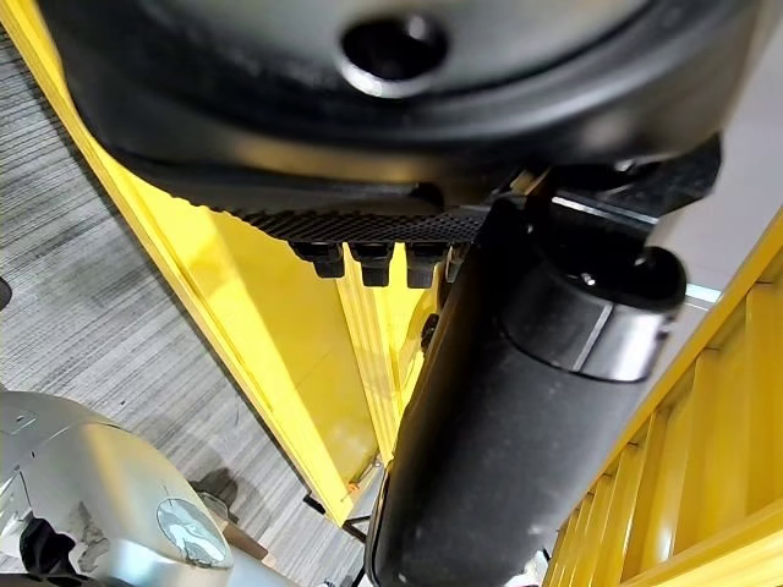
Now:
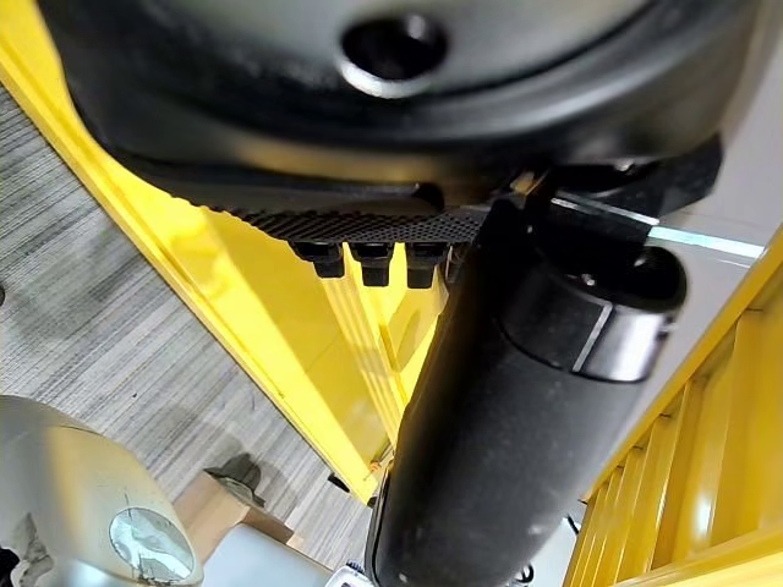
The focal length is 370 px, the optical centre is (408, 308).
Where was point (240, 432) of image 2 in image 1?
[221, 446]
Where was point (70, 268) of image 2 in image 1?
[77, 272]
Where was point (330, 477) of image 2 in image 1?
[306, 498]
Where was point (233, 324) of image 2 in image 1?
[232, 336]
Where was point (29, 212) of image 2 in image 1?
[45, 217]
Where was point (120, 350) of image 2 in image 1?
[115, 356]
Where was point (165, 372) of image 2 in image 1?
[156, 380]
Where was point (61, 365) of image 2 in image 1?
[56, 367]
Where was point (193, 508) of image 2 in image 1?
hidden
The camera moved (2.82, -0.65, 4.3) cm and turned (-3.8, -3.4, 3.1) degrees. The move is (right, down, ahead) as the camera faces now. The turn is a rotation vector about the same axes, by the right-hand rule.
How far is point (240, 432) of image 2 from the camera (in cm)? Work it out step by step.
Match in image 1: (221, 446)
Lens distortion: small
With the camera's turn undone = (221, 446) rotated by (3.8, 3.4, -3.1) degrees = (258, 424)
Shift in x = 258 - 240 = 18 px
Pixels from centre = 258 - 408 = -150 px
Depth = (focal length · move right - pixels from centre · move ahead) / shift = (370 · 2.82 - (-150) · 4.3) / 18 = (1043.4 - (-645)) / 18 = 1688.4 / 18 = 93.8 cm
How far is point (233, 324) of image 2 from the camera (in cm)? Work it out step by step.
Match in image 1: (232, 336)
Lens distortion: small
With the camera's turn undone = (232, 336) rotated by (3.8, 3.4, -3.1) degrees = (260, 320)
Shift in x = 260 - 233 = 27 px
Pixels from centre = 260 - 408 = -148 px
Depth = (focal length · move right - pixels from centre · move ahead) / shift = (370 · 2.82 - (-148) · 4.3) / 27 = (1043.4 - (-636.4)) / 27 = 1679.8 / 27 = 62.2 cm
